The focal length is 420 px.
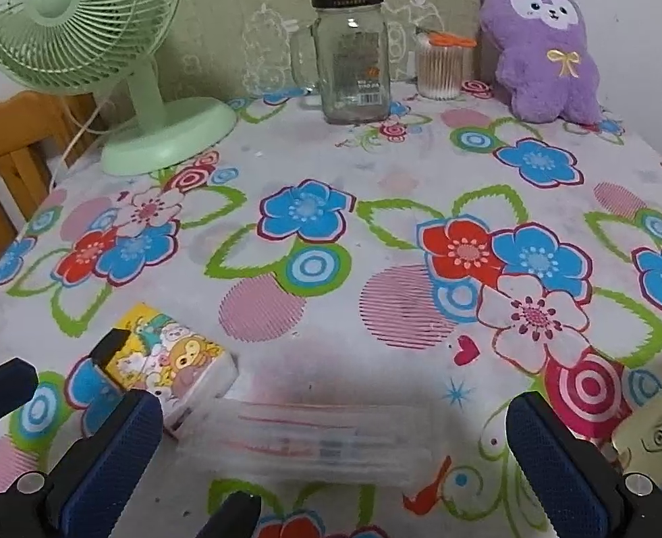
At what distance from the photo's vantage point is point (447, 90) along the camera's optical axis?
1.485 feet

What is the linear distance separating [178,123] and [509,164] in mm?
351

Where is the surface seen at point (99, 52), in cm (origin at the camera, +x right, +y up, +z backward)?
(-20.2, 18.9, -28.6)

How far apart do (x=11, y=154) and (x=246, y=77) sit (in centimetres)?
41.7

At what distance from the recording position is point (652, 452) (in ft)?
0.374

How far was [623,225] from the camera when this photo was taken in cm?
26.6

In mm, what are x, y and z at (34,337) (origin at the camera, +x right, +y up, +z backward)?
(-217, -49, -244)

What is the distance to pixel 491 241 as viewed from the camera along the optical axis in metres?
0.267

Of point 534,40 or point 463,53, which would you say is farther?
point 463,53

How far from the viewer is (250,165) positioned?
0.377 metres

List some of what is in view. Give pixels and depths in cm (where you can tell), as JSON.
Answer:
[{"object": "purple plush", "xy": [546, 42], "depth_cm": 36.0}, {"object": "clear ribbed case", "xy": [316, 449]}]

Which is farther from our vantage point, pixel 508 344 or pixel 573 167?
pixel 573 167

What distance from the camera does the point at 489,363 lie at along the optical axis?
0.655ft

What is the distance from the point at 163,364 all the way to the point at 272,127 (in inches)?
12.49

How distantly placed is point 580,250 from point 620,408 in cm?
12.1

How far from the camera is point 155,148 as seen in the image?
39.5cm

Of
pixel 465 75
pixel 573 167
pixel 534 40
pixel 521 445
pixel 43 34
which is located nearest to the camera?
pixel 521 445

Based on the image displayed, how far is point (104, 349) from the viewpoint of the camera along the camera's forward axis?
20.4 centimetres
